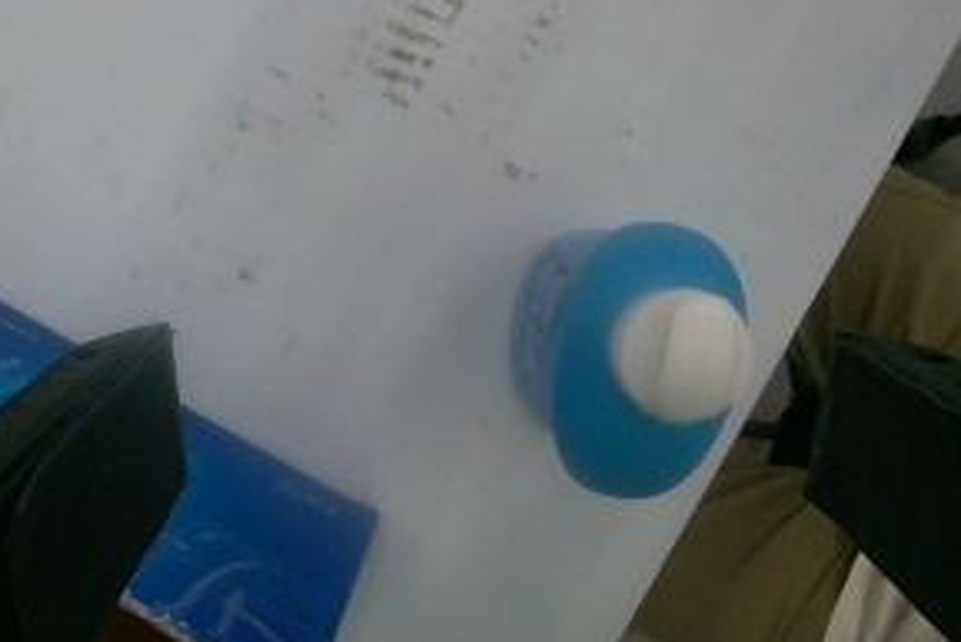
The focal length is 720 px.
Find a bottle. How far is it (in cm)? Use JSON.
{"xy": [630, 357], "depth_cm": 17.8}
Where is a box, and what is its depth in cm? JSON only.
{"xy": [244, 560], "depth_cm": 25.9}
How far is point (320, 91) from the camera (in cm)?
36.2
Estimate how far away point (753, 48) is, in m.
0.354
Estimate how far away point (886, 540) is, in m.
0.083
